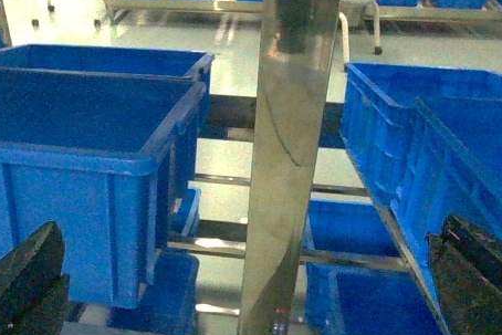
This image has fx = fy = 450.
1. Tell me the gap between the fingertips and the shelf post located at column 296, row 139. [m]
0.167 meters
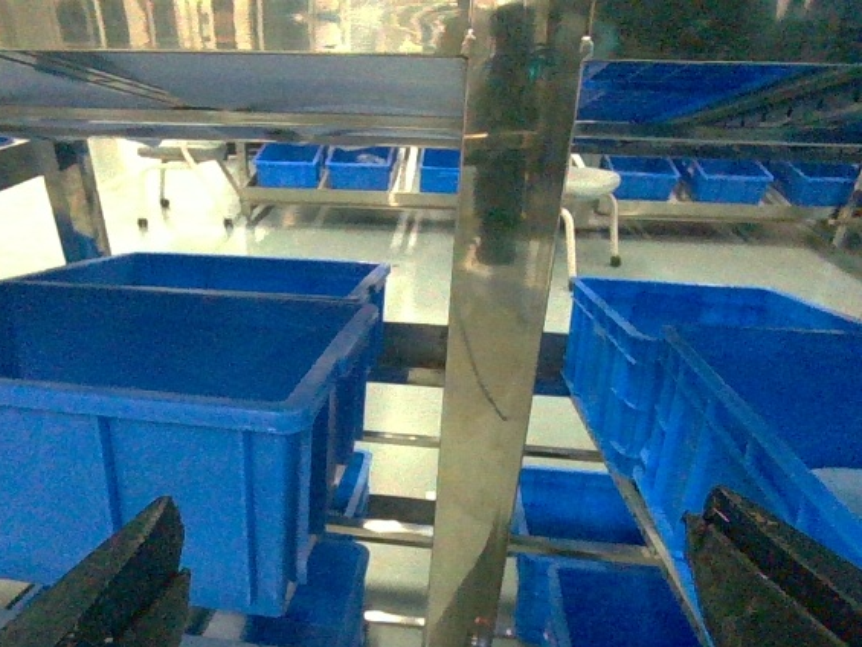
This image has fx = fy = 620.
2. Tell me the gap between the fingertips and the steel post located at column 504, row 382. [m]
0.168 meters
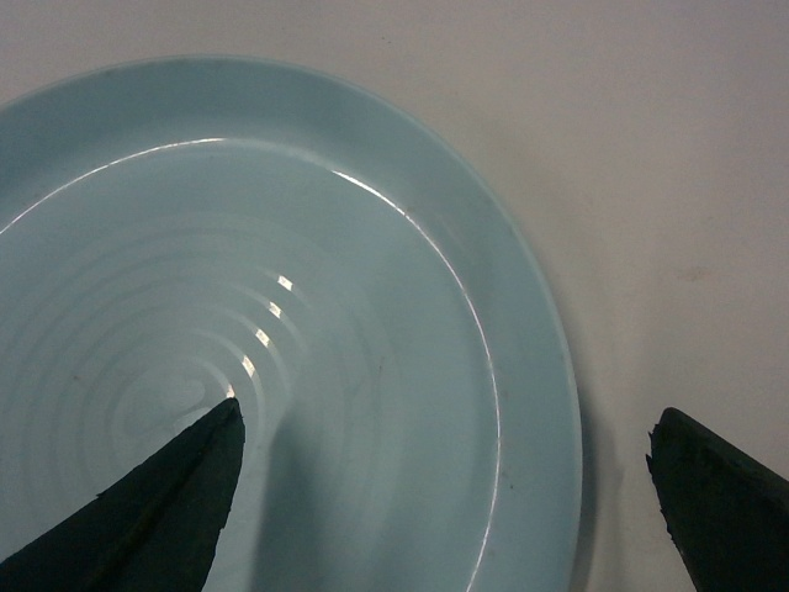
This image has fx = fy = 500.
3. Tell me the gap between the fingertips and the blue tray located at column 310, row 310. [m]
0.043 meters
